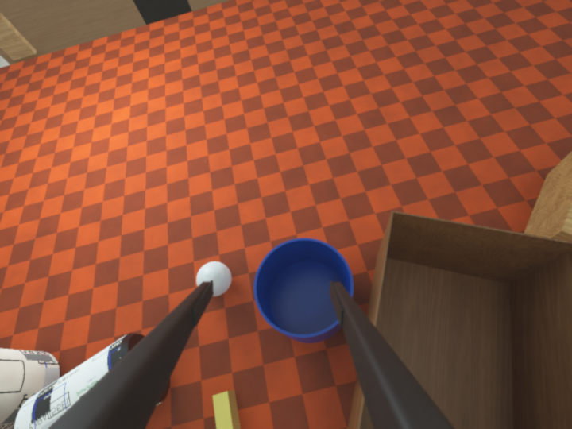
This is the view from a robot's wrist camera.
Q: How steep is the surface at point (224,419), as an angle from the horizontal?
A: around 0 degrees
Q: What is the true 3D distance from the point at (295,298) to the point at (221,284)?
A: around 8.5 cm
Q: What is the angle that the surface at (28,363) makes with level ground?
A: around 90 degrees
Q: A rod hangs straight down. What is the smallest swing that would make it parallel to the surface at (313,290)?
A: around 90 degrees
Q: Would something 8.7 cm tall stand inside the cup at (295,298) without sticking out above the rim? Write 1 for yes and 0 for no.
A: 0
